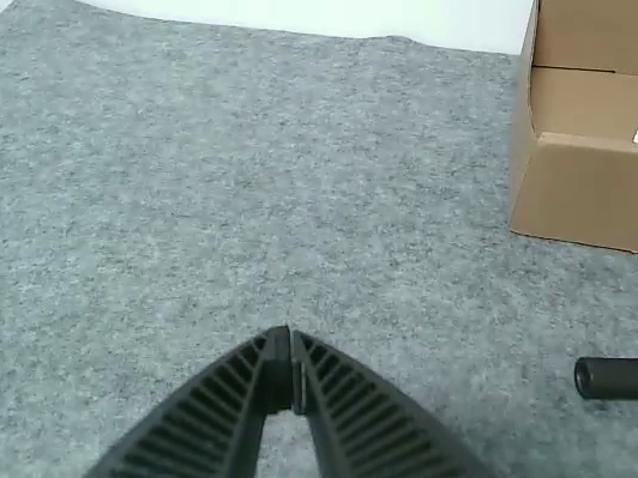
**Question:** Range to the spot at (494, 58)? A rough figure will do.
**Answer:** 44 centimeters.

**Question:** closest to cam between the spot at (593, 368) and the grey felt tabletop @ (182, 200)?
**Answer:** The spot at (593, 368).

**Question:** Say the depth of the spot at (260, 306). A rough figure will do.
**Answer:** 28 centimeters.

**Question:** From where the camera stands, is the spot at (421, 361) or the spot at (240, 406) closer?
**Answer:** The spot at (240, 406).

